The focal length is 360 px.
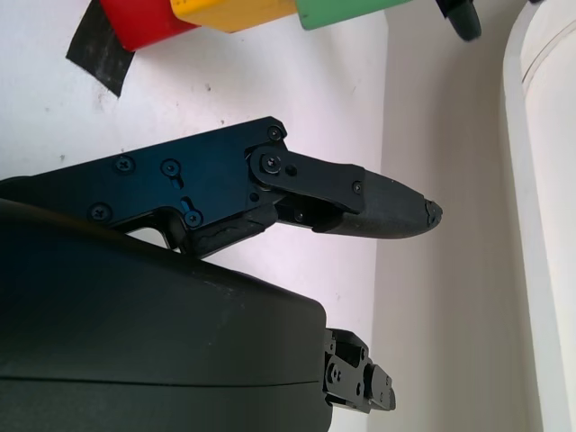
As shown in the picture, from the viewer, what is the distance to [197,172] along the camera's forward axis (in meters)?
0.08

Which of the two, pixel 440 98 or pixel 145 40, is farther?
pixel 440 98

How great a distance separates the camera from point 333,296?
46.5 centimetres

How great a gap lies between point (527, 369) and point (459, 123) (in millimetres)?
561

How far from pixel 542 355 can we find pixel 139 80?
0.60 m

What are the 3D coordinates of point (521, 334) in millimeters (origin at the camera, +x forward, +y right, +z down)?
(576, 371, 193)

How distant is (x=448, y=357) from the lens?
25.57 inches

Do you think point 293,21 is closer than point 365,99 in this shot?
Yes

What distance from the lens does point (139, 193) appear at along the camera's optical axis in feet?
0.25

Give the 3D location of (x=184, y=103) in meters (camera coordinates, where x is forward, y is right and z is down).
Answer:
(0.228, -0.072, -0.073)

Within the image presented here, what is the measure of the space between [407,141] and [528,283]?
0.46 metres

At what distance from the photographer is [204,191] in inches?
3.24

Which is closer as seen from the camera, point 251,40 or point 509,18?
point 251,40

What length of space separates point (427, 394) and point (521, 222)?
0.35 metres

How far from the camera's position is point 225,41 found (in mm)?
272

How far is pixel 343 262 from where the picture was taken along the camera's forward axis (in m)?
0.51

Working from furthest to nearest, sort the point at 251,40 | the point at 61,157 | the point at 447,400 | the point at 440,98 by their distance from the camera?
the point at 440,98 > the point at 447,400 > the point at 251,40 > the point at 61,157

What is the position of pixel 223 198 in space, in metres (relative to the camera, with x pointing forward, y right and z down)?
(0.084, -0.017, -0.004)

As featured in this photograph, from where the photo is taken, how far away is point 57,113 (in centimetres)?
15.4

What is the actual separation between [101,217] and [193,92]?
0.19 meters

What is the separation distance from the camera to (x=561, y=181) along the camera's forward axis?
706mm

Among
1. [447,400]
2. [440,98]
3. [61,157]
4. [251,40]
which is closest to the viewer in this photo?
[61,157]

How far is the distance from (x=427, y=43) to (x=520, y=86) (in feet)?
1.24
